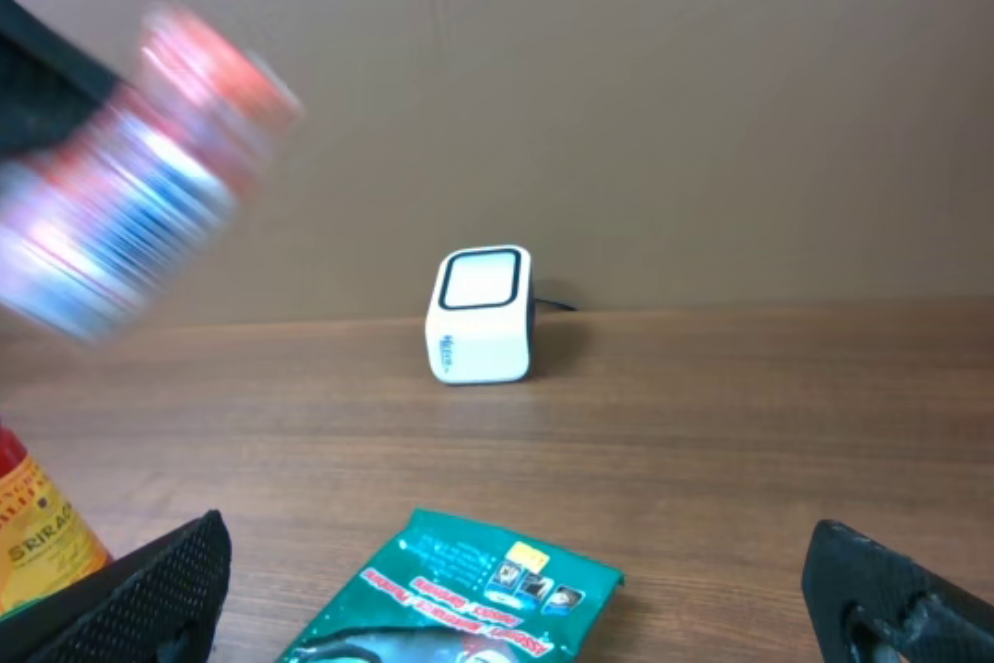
Q: From the viewpoint of someone facing the lens, which side is the bottle located at (17, 546) on when compared to the green pouch, right or left?
A: right
Q: Does hugging the left side of the frame give less or more clearance from the bottle located at (17, 546) than hugging the right side?
A: less
